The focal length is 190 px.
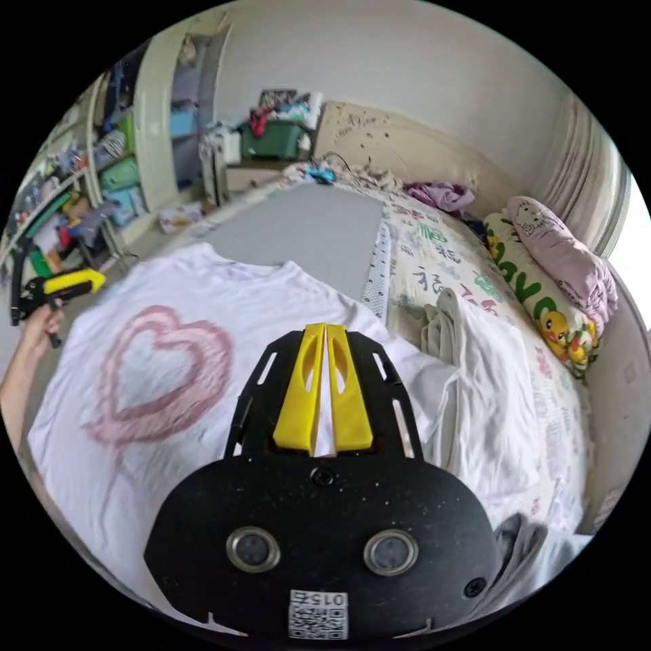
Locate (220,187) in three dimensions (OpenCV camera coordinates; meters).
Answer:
(-1.054, -1.399, 1.399)

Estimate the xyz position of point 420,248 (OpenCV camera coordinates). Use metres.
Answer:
(0.382, -0.333, 0.690)

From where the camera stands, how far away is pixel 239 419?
64 millimetres

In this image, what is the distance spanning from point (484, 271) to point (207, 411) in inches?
44.97

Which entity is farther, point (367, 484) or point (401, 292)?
point (401, 292)

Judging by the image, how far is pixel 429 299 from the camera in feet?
1.604

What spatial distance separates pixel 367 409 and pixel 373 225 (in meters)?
0.808

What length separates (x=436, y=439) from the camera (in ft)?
0.846

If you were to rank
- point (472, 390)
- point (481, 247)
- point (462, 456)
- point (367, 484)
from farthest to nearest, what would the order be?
point (481, 247) > point (472, 390) > point (462, 456) > point (367, 484)

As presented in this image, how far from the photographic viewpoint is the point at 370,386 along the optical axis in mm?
78

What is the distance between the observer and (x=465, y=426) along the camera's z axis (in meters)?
0.246

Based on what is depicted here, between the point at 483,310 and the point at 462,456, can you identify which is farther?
the point at 483,310

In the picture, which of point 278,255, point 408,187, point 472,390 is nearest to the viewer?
point 472,390

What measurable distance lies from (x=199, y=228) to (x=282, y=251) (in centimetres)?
39.8

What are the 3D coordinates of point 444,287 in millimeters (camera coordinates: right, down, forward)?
(379, -138, 545)

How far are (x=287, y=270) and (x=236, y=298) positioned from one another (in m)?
0.142

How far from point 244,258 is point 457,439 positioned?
1.997ft

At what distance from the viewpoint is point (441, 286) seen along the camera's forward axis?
0.545m

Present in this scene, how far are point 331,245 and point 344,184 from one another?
0.966m

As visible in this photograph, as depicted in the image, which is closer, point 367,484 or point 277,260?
point 367,484

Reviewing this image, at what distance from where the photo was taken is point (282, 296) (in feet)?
1.290

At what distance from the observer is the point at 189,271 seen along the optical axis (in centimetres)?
39.6

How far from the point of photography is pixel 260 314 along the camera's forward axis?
1.168 feet
